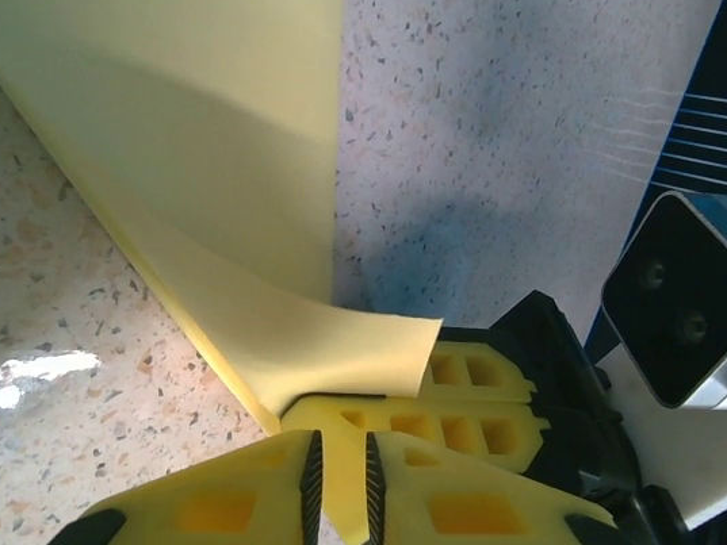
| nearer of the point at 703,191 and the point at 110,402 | point at 110,402 |
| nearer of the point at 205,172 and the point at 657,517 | point at 205,172 |
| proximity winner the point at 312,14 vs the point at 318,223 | point at 312,14 |
